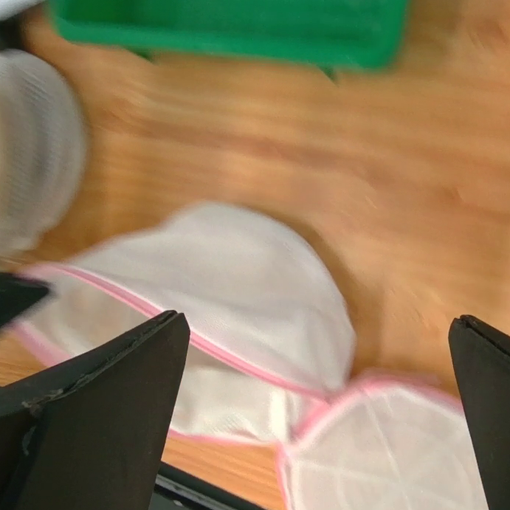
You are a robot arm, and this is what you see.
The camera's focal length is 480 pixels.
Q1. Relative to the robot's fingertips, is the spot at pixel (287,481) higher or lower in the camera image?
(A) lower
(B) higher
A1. (A)

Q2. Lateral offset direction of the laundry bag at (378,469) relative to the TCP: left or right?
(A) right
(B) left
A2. (A)

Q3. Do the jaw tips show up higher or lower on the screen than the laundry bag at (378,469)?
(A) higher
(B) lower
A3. (A)

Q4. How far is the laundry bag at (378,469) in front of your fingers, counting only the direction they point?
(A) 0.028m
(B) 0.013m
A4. (B)

